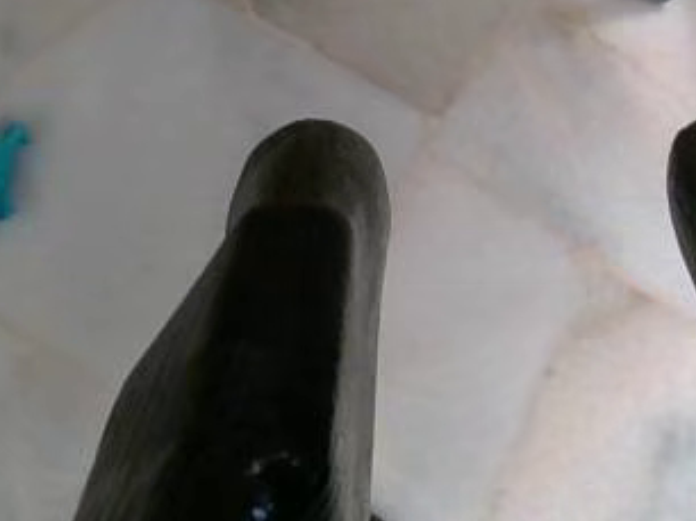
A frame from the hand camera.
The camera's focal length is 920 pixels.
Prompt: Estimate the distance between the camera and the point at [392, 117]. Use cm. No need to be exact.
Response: 69 cm

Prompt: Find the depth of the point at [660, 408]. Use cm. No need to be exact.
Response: 66 cm

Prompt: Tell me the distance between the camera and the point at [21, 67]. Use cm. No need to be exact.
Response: 71 cm

